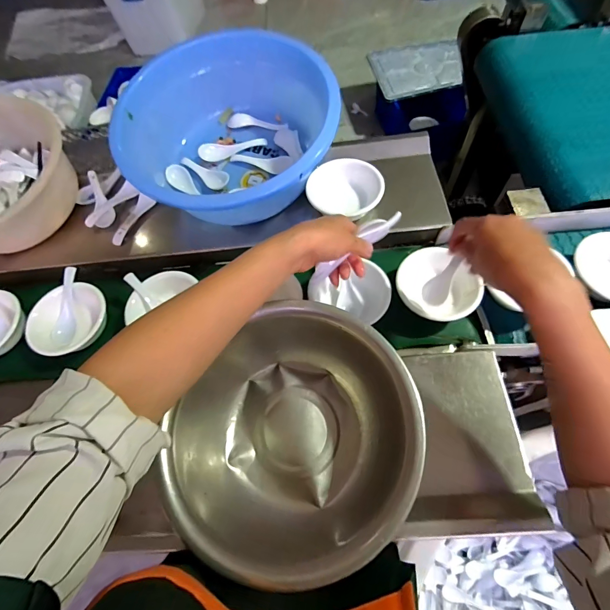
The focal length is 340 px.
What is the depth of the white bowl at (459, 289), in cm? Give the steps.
Edges: (395, 284), (484, 284)
Actual size across the line of sight ~ 12.7 cm
Size in the image = 484 - 395 = 89 px
Distance from the camera = focal length * actual size / size in the image = 340 * 12.7 / 89 = 48.5 cm
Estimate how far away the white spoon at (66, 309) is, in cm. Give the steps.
Edges: (75, 267), (58, 347)
Actual size across the line of sight ~ 12.5 cm
Size in the image = sqrt((75 - 58)**2 + (347 - 267)**2) = 82 px
Distance from the camera = focal length * actual size / size in the image = 340 * 12.5 / 82 = 51.8 cm
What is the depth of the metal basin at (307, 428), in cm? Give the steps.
Edges: (291, 301), (291, 592)
Actual size across the line of sight ~ 30.5 cm
Size in the image = 592 - 301 = 291 px
Distance from the camera = focal length * actual size / size in the image = 340 * 30.5 / 291 = 35.6 cm
